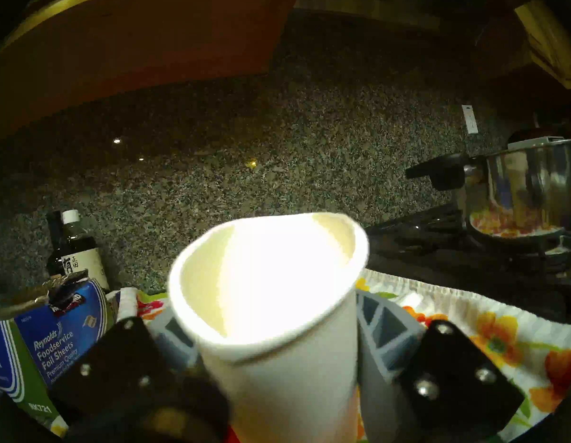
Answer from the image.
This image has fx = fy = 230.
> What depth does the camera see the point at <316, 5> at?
About 51.2 cm.
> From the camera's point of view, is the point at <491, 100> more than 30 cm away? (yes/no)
Yes
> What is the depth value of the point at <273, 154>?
The point at <273, 154> sits about 55.0 cm away.
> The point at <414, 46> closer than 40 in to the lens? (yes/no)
Yes
